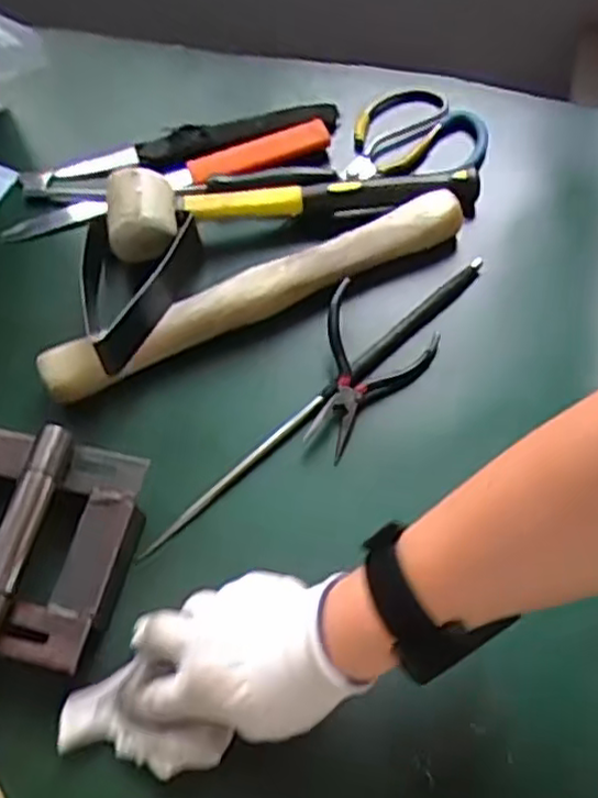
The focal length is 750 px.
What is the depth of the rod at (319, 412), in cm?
52.3
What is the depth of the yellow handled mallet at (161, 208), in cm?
56.6
